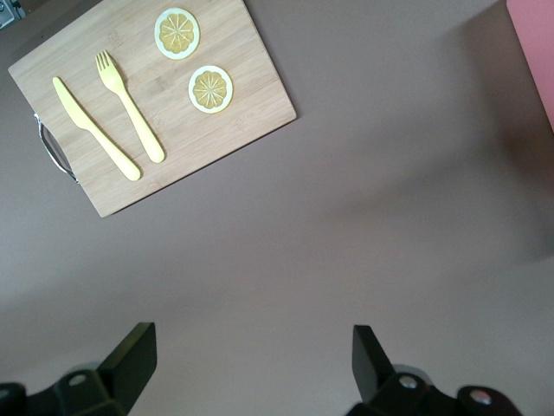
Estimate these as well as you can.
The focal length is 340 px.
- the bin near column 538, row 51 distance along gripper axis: 226 mm
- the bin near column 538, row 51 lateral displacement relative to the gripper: right: 300 mm
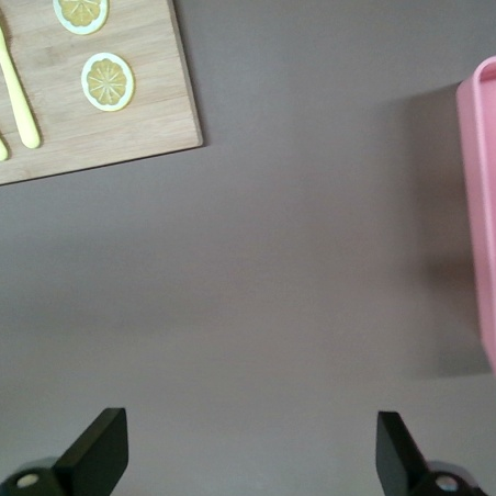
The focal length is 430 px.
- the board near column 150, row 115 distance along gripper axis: 321 mm
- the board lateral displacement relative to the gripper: left: 131 mm
